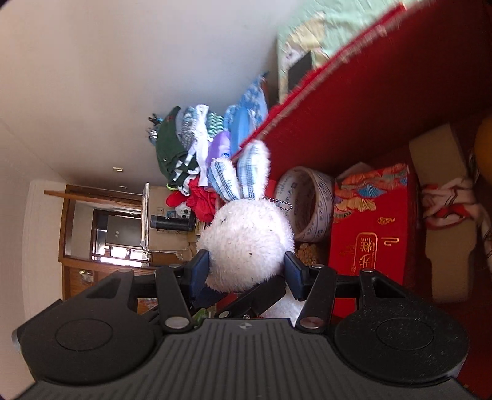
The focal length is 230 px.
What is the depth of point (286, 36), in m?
0.418
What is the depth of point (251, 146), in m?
0.190
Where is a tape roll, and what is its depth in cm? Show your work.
Location: (306, 188)
Opposite edges: (302, 241), (305, 167)
Size in pixels = √((305 − 302)² + (241 − 167)²) = 74 px
Real size ≈ 7.4 cm
Distance from the camera = focal length × real size / size in pixels = 230 × 7.4 / 74 = 23.0 cm
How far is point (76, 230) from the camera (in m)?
3.181
